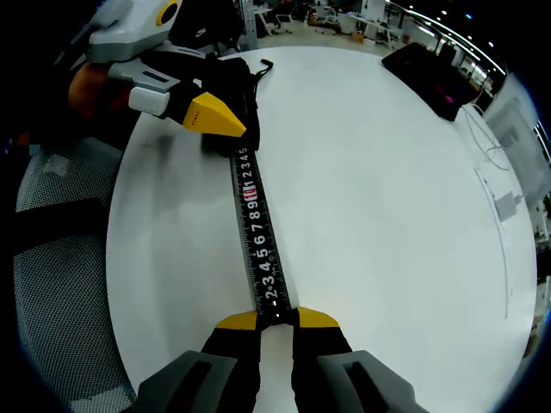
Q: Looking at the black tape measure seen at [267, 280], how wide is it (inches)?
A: 0.9
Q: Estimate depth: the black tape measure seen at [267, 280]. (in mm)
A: 114
